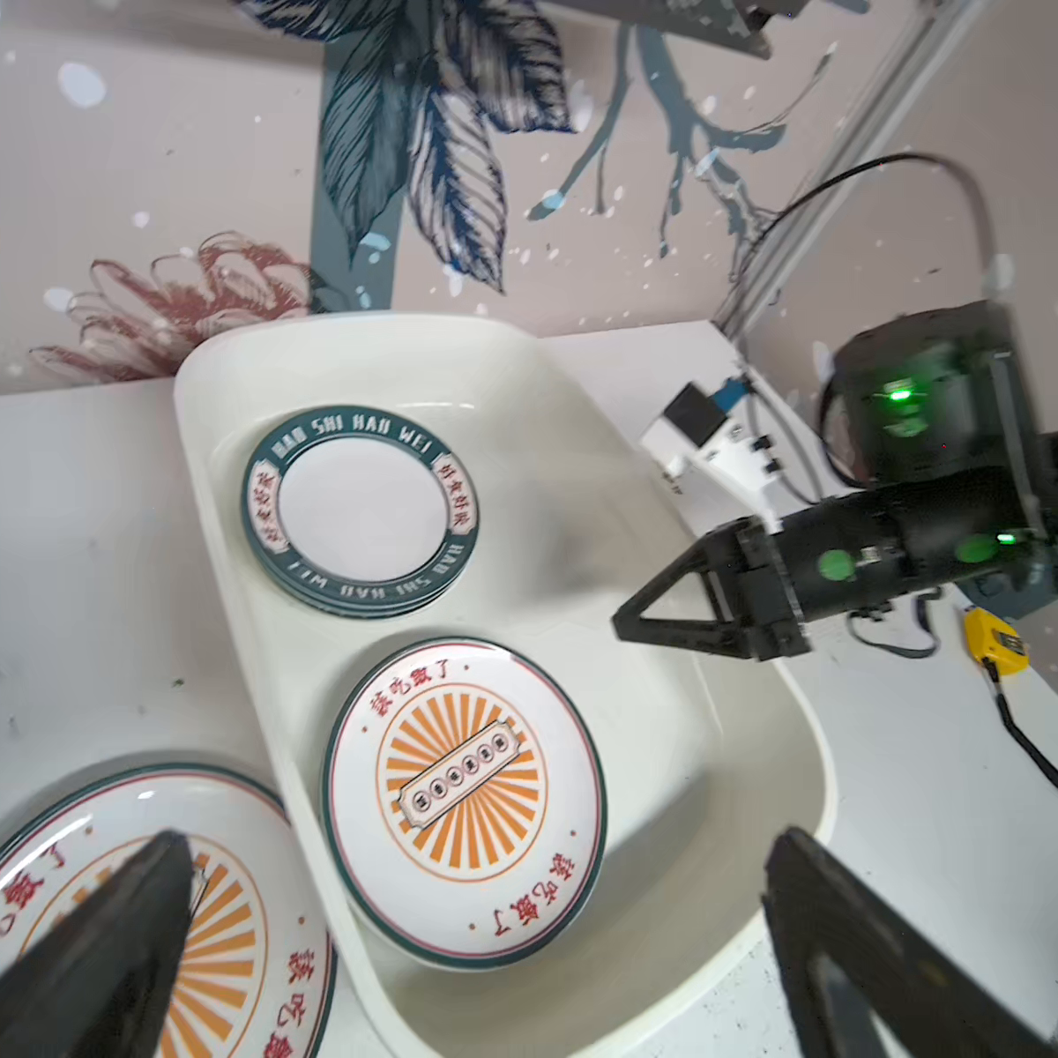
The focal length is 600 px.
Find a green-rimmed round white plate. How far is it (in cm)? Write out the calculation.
Pixel: (360, 509)
Opposite edges: (242, 511), (479, 511)
Span in pixels = 479 − 242 = 237 px
True span ≈ 18.0 cm
Distance from the camera = focal length × true span ÷ span in pixels = 600 × 18.0 ÷ 237 = 45.6 cm
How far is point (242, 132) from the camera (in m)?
0.425
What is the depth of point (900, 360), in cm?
26.5
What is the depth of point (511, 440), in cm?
57.0
